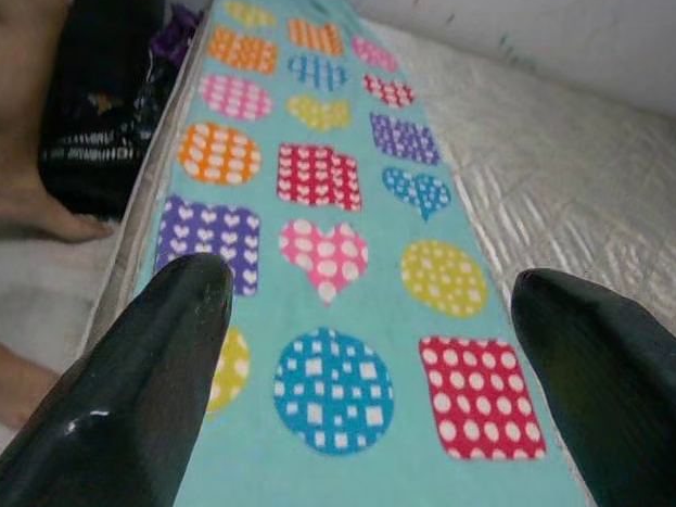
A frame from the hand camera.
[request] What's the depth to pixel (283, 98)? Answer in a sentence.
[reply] From where the picture was taken, pixel (283, 98) is about 31.2 inches away.
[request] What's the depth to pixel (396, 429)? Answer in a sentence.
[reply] From where the picture was taken, pixel (396, 429) is about 17.3 inches away.
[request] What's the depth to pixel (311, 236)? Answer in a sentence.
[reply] From where the picture was taken, pixel (311, 236) is about 23.1 inches away.
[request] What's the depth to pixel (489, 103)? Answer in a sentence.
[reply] From where the picture was taken, pixel (489, 103) is about 43.4 inches away.
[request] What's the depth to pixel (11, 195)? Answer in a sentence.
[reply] From where the picture was taken, pixel (11, 195) is about 32.9 inches away.
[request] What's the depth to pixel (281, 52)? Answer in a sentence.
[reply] From where the picture was taken, pixel (281, 52) is about 35.4 inches away.
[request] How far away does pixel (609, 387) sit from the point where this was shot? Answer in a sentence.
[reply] In this image, the depth of pixel (609, 387) is roughly 2.7 inches.
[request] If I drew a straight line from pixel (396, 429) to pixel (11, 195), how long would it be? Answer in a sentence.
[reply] Between pixel (396, 429) and pixel (11, 195), the distance is 32.8 inches.
